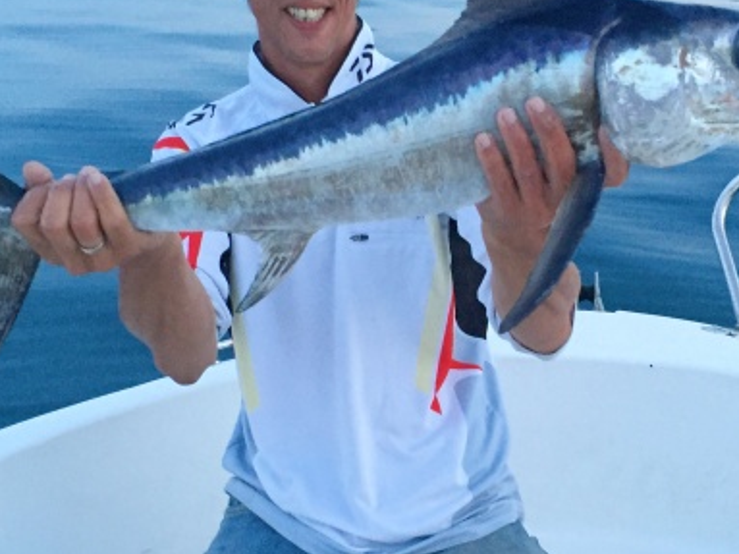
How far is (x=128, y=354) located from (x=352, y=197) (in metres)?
4.47

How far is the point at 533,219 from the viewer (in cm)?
214

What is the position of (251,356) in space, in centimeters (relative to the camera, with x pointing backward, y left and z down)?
(-273, 26, 18)

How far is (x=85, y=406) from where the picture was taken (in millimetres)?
3524

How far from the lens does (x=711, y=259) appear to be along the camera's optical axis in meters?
7.31

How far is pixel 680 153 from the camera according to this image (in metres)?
1.99

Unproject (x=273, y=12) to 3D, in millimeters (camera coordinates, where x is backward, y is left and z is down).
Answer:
(-2709, 206, -571)

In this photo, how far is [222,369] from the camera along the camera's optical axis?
3687 millimetres

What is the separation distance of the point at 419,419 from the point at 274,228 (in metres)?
0.62

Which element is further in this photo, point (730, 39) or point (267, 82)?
point (267, 82)

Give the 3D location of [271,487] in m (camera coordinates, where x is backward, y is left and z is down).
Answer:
(-2.70, 0.22, 0.46)

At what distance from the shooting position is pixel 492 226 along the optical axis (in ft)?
7.36

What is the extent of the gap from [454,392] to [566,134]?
845mm

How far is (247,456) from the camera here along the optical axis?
2863 millimetres

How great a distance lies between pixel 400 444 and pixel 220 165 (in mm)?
755

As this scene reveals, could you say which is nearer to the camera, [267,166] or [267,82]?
[267,166]

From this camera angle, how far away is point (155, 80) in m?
10.1

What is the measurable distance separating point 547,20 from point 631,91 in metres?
0.19

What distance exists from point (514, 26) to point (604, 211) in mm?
6172

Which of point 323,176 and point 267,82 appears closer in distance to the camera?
point 323,176

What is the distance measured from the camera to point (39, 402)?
239 inches
